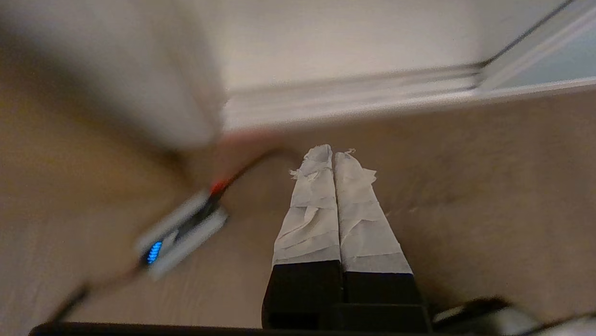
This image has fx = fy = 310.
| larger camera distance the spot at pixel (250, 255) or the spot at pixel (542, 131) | spot at pixel (542, 131) |
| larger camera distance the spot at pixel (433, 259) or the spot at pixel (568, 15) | spot at pixel (433, 259) |
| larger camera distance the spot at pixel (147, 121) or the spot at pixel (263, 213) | spot at pixel (263, 213) |
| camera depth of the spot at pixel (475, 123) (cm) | 102.2 |
